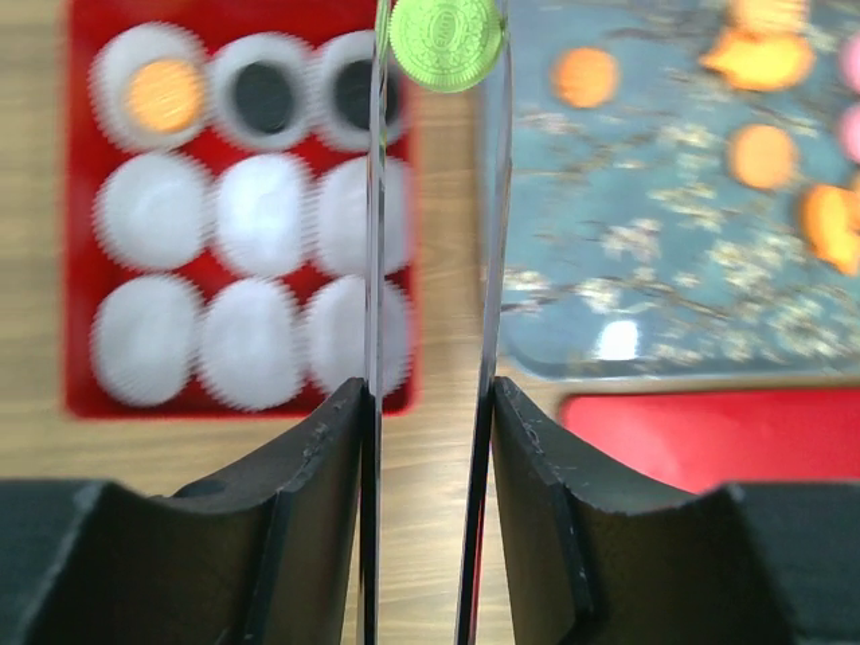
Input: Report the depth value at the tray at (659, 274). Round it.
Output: Around 36cm.
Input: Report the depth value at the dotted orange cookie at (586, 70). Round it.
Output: Around 36cm.
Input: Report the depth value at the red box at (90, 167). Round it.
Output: Around 32cm.
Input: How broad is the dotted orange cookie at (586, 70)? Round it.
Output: Around 5cm.
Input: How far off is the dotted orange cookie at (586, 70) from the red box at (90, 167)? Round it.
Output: Around 33cm.
